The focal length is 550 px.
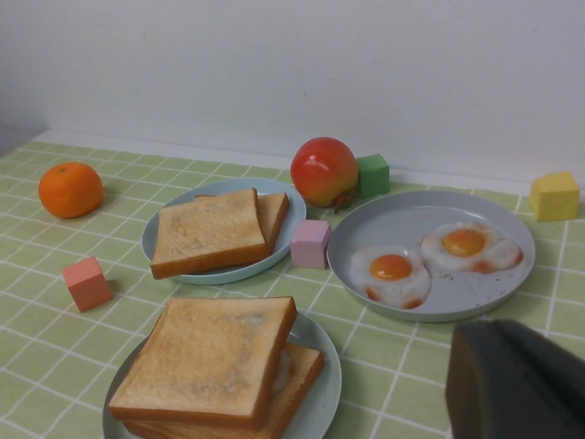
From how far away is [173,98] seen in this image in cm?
79.1

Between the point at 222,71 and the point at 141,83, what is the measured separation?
15.1 cm

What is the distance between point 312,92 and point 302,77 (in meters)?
0.02

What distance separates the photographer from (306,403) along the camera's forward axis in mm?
419

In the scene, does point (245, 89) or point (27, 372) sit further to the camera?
point (245, 89)

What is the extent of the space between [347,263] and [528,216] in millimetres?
191

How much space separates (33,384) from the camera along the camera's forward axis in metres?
0.48

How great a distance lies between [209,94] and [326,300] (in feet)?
1.23

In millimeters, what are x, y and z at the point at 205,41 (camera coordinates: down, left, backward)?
(-228, 111, -710)

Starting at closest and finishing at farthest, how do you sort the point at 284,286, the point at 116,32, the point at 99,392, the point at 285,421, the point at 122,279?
1. the point at 285,421
2. the point at 99,392
3. the point at 284,286
4. the point at 122,279
5. the point at 116,32

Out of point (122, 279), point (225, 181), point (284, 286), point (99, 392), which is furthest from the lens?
point (225, 181)

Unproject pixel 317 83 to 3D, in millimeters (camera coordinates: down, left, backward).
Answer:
(-163, -29, -671)

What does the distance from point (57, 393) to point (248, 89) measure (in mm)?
433

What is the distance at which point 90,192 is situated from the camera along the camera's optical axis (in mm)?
694

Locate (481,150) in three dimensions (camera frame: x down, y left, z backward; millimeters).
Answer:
(-77, -209, -626)

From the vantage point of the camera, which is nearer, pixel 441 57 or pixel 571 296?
pixel 571 296

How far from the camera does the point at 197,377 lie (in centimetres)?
40.1

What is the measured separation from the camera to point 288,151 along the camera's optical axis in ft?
2.46

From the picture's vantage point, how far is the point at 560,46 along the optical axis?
531mm

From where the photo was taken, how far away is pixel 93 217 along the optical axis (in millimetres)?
699

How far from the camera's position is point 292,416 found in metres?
0.41

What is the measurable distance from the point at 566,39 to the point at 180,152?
1.689 ft

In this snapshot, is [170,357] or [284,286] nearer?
[170,357]
